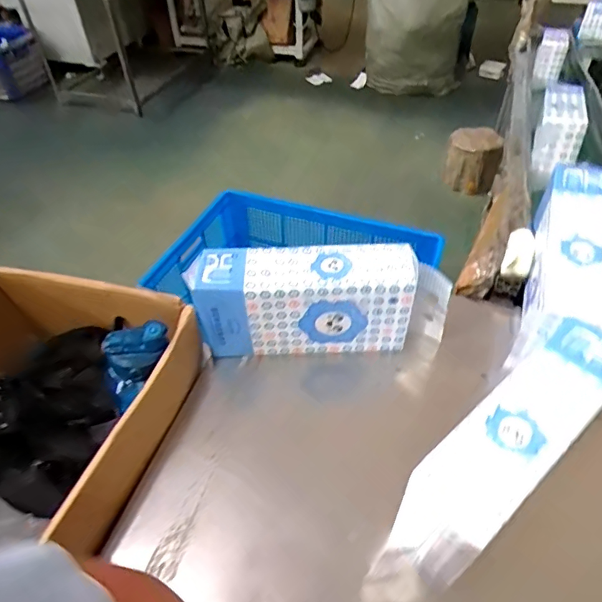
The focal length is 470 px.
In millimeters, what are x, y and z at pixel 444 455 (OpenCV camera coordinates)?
(146, 157, 474)

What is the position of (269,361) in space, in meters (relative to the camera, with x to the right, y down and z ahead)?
(-0.052, 0.100, 0.773)

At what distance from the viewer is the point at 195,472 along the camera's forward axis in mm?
628

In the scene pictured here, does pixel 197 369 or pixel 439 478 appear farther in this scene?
pixel 197 369

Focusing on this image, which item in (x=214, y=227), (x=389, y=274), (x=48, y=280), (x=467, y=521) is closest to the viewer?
(x=467, y=521)

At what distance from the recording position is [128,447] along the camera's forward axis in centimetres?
59.0

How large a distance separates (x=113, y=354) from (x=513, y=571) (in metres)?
0.692

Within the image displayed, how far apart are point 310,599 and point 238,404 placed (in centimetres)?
29.9

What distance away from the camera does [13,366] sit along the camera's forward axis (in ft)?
2.909

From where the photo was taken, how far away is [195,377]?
73.1 cm

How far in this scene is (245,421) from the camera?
71.7cm

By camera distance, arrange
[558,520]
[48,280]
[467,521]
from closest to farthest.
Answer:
[467,521]
[558,520]
[48,280]

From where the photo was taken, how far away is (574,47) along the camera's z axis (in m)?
2.040

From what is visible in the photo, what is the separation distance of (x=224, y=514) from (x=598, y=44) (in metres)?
2.410

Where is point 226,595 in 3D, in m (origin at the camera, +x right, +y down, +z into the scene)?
(-0.085, 0.335, 0.530)

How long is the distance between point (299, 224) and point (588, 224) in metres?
1.116

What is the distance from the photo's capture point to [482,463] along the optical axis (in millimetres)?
470

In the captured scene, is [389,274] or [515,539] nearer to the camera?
[389,274]

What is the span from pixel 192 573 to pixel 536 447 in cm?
41.0

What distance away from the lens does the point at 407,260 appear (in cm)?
67.1

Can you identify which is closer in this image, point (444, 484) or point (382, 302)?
point (444, 484)

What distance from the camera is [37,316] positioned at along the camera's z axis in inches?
34.11

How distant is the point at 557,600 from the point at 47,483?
79.4 cm
